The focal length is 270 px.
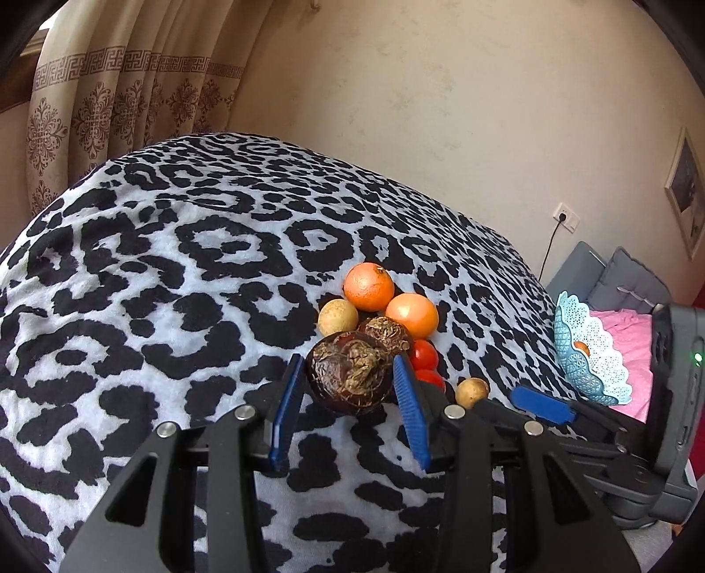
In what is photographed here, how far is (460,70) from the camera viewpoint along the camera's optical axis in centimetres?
70.1

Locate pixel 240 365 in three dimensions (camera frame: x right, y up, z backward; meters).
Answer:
(-0.061, -0.042, -0.141)

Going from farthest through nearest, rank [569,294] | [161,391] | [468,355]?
[569,294]
[468,355]
[161,391]

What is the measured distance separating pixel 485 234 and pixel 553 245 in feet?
2.920

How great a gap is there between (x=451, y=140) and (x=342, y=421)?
1065 millimetres

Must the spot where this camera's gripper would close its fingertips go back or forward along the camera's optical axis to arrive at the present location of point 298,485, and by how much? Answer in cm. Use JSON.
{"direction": "back", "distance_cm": 2.7}

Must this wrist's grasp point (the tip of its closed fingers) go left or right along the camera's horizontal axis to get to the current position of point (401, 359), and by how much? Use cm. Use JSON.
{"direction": "right", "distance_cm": 2.3}

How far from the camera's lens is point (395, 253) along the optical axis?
297mm

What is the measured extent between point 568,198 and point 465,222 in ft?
3.030

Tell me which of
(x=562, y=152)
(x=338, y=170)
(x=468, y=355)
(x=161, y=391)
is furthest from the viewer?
(x=562, y=152)

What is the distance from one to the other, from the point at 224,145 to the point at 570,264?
152.0 cm

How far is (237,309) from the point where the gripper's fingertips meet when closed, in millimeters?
85

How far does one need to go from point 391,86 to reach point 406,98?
0.238ft

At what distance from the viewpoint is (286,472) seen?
0.343ft

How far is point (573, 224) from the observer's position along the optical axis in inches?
38.51

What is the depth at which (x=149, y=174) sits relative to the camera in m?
0.209

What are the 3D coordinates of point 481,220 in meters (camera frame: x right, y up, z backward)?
(0.573, 0.306, -1.046)

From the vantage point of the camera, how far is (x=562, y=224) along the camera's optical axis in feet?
3.256

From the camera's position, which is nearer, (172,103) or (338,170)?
(338,170)

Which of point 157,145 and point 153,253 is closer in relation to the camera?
point 153,253

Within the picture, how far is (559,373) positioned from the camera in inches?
10.75

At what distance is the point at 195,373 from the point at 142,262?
0.098m

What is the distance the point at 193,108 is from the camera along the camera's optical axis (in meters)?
0.541

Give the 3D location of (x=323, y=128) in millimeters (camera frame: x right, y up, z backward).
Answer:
(-100, 620, -901)

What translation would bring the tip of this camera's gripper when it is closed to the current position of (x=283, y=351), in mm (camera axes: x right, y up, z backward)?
(-40, -2, -29)

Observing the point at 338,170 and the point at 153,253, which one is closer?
the point at 153,253

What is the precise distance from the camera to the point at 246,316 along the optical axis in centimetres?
16.6
